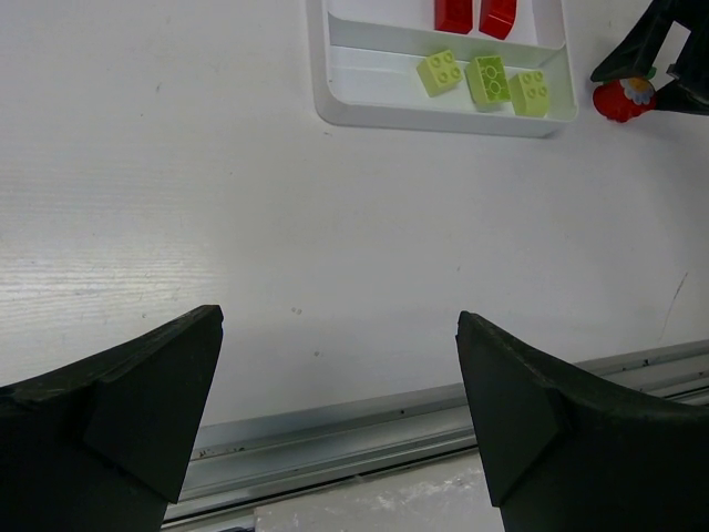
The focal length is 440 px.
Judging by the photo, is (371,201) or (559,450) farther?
(371,201)

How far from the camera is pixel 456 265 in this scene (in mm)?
424

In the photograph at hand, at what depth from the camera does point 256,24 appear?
377 mm

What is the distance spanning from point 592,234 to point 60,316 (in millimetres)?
516

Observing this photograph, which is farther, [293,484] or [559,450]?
[293,484]

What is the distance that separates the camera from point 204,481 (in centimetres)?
34.4

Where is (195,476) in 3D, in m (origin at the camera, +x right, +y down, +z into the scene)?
(-0.126, 0.163, 0.342)

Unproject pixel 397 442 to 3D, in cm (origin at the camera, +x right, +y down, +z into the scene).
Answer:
(4.0, 16.0, 40.2)

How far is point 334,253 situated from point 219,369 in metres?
0.135

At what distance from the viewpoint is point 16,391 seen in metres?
0.074

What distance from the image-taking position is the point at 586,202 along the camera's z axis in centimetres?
48.8

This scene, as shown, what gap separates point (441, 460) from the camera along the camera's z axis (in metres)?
0.405

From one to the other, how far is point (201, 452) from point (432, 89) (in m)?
0.383

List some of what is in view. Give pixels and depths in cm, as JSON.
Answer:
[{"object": "silver metal rail", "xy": [366, 427], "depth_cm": 39.3}]

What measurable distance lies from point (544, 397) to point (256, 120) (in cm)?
34.7

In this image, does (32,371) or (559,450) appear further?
(32,371)

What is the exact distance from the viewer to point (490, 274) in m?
0.436

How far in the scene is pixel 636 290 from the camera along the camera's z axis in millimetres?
502
